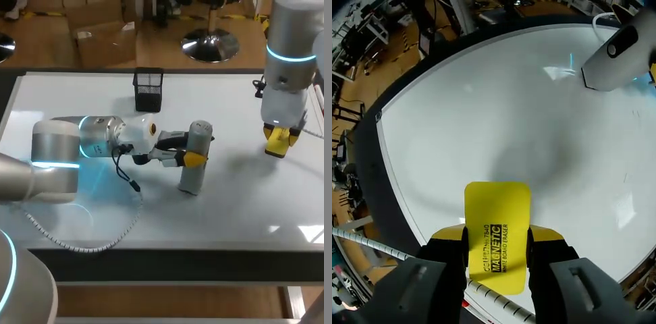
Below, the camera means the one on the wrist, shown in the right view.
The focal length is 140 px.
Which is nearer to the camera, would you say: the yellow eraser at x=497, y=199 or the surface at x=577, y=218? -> The yellow eraser at x=497, y=199.
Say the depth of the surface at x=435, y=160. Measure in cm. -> About 18.8cm.
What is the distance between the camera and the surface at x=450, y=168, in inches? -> About 7.3in.
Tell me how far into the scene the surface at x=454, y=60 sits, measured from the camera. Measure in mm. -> About 191mm.
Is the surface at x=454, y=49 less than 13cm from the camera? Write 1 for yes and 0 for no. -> 0
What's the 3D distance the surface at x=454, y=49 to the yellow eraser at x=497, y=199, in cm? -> About 26.4cm.
